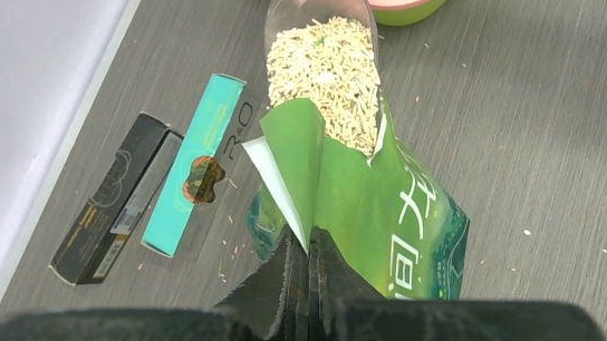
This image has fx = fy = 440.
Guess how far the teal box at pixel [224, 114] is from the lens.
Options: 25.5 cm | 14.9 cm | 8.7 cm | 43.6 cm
43.6 cm
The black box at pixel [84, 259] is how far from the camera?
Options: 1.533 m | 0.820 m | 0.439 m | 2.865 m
0.439 m
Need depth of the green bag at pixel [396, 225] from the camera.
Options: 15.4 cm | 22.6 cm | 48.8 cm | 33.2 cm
22.6 cm
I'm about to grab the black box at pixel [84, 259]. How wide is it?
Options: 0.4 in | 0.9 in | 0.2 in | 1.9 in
1.9 in
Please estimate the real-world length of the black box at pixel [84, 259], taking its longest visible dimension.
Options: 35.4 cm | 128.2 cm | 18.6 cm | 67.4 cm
18.6 cm
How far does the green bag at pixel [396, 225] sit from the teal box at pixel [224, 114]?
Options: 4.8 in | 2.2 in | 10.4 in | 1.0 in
10.4 in
